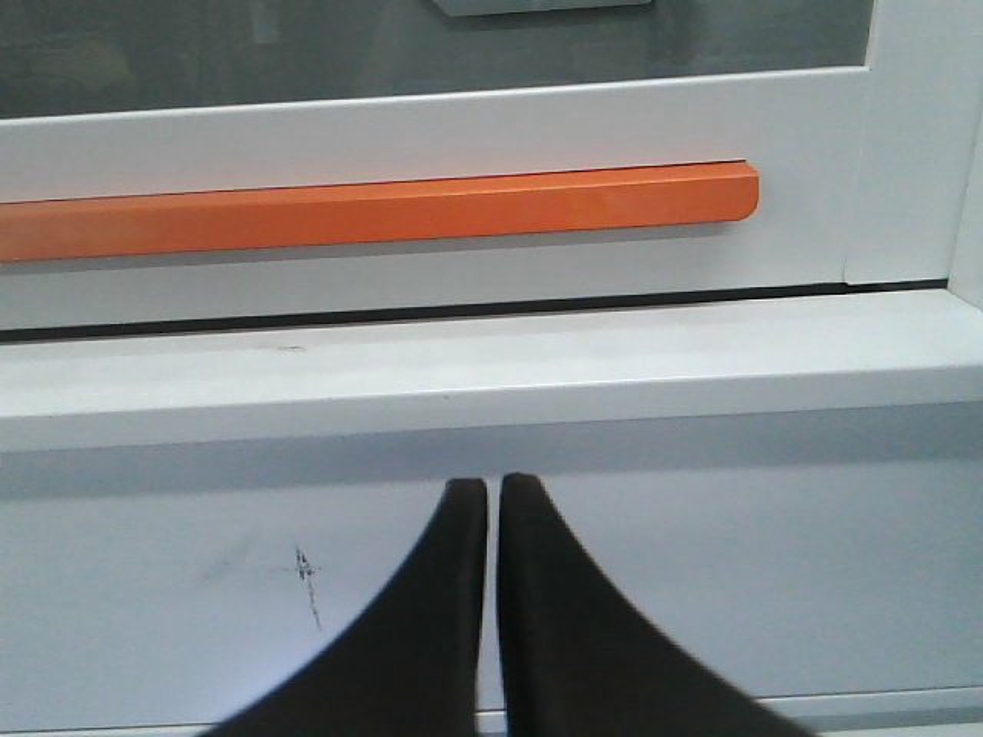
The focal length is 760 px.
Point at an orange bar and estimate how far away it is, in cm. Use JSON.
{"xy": [384, 211], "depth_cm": 35.7}
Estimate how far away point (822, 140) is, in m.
0.357
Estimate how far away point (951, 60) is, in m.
0.340
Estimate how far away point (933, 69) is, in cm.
34.2
